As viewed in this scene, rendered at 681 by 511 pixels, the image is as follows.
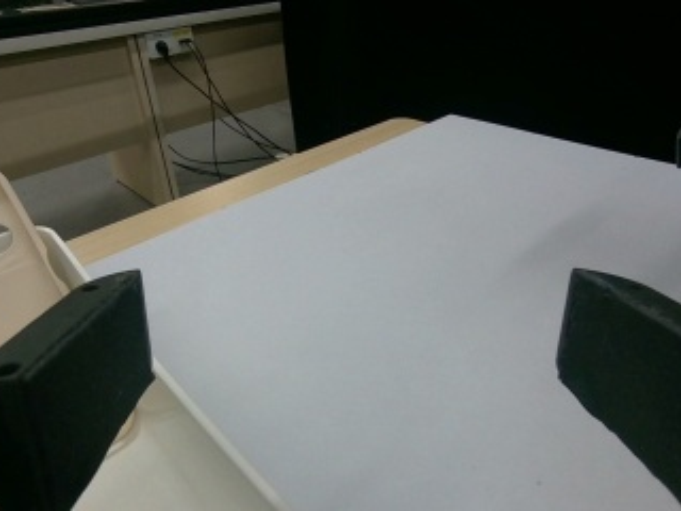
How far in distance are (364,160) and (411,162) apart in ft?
0.219

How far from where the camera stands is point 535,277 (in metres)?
0.321

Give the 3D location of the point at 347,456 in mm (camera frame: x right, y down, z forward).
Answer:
(4, 111, 254)

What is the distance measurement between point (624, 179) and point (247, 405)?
33.6 centimetres

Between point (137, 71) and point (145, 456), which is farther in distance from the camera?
point (137, 71)

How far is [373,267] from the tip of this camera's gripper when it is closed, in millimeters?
267

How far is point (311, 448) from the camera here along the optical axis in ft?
0.867

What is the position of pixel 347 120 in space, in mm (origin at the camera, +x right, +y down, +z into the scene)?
(20, -397, 1352)

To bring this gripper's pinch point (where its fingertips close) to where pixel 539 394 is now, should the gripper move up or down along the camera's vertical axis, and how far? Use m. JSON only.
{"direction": "down", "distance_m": 0.068}

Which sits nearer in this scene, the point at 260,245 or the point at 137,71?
the point at 260,245

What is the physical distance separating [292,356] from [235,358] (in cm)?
4.7

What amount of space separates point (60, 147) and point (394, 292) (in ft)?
3.568

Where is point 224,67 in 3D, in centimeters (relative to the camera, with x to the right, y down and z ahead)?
(-34.6, -56.0, 134.6)

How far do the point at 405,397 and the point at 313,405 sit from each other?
0.057m

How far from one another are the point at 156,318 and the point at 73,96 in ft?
3.098

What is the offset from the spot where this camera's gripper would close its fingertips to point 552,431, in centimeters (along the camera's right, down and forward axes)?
(10.1, 8.2, 12.3)

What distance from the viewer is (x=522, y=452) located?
231 mm

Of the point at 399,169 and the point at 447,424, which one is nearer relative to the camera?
the point at 447,424

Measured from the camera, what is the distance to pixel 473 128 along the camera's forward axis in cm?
53.6

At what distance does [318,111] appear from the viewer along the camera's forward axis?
4.419 feet

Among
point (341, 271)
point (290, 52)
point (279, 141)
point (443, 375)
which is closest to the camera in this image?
point (443, 375)

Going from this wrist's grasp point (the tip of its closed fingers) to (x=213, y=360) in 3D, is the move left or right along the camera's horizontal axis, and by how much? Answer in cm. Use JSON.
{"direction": "left", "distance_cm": 10.0}

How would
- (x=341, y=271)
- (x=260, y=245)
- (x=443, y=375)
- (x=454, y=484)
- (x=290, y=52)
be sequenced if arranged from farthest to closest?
(x=290, y=52), (x=260, y=245), (x=341, y=271), (x=443, y=375), (x=454, y=484)

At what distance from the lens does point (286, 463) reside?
261mm

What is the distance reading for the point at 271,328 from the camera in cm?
35.4

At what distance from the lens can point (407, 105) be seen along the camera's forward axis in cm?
123.0

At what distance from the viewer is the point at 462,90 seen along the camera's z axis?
1.076 metres
